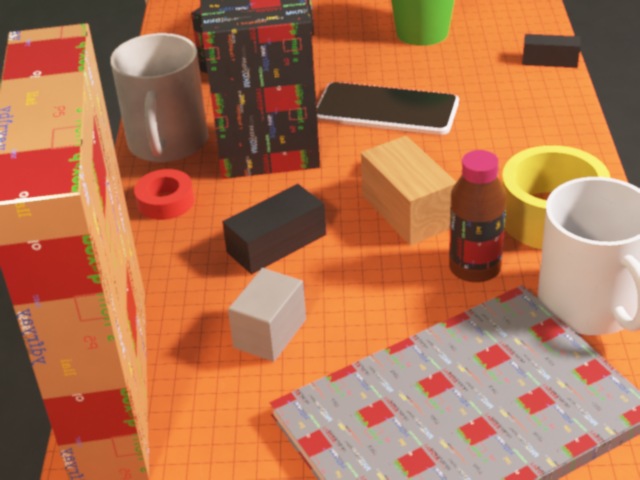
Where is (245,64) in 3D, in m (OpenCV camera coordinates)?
(-0.069, -0.163, 1.041)

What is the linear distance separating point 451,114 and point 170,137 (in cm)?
29.4

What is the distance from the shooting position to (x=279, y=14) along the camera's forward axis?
1034mm

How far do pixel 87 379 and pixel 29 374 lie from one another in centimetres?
131.4

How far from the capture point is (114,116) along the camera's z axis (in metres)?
2.646

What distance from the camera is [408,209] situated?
1.006 meters

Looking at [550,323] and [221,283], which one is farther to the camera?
[221,283]

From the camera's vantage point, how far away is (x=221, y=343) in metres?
0.947

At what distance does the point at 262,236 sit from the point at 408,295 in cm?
13.9

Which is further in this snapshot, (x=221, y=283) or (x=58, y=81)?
(x=221, y=283)

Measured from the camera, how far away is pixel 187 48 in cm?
114.4

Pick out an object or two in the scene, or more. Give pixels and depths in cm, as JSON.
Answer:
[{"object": "mug", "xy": [160, 101], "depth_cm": 110.5}]

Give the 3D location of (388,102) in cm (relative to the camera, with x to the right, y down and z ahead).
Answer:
(7.3, -14.7, 119.9)

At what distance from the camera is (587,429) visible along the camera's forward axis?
32.90 inches

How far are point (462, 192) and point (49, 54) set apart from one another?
0.356m

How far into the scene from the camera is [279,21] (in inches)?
40.33

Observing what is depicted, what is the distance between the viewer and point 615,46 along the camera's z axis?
2.767 meters

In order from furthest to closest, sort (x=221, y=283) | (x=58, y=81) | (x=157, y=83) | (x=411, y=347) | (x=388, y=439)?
(x=157, y=83)
(x=221, y=283)
(x=411, y=347)
(x=388, y=439)
(x=58, y=81)
